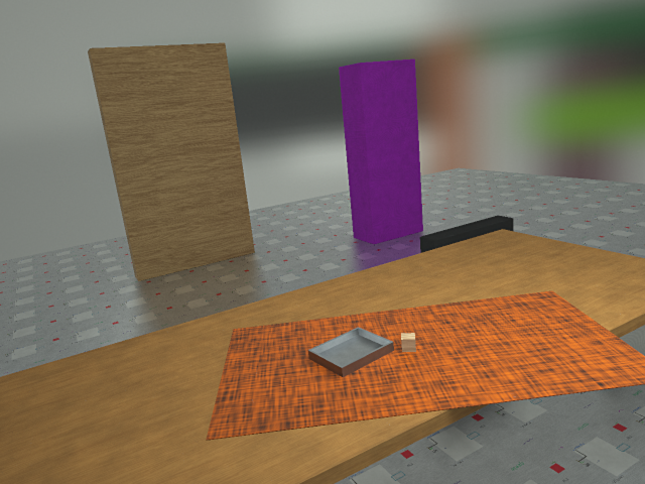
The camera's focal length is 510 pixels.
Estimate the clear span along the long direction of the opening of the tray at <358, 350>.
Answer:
around 11.4 cm
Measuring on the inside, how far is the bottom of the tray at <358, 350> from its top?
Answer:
around 1.4 cm
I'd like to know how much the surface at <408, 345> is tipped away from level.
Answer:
around 90°
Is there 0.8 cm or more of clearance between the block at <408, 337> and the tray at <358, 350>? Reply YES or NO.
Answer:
YES
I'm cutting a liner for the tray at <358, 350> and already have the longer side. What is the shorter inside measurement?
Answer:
around 8.6 cm
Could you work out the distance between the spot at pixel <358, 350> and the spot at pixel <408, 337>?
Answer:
around 9.4 cm
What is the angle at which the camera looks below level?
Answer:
around 16°
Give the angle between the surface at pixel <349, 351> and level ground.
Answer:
around 0°
